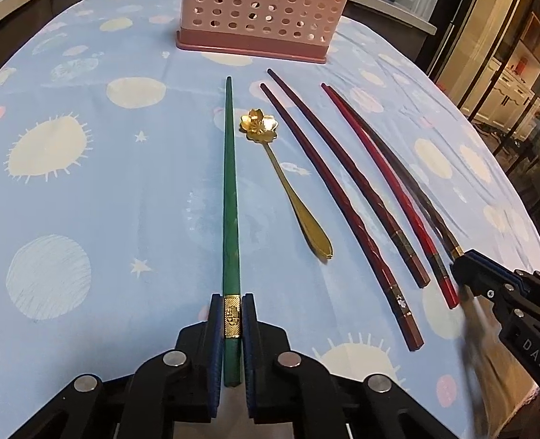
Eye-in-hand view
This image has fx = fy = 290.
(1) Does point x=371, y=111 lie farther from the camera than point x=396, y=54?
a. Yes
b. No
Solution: b
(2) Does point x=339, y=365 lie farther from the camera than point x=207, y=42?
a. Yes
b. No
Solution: b
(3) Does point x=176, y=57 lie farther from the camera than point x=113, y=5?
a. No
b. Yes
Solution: a
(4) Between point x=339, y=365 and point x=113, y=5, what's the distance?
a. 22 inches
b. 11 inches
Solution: a
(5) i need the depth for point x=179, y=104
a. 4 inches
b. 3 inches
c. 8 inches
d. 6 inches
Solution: c
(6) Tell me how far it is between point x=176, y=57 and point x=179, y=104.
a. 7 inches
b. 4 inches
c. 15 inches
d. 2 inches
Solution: b
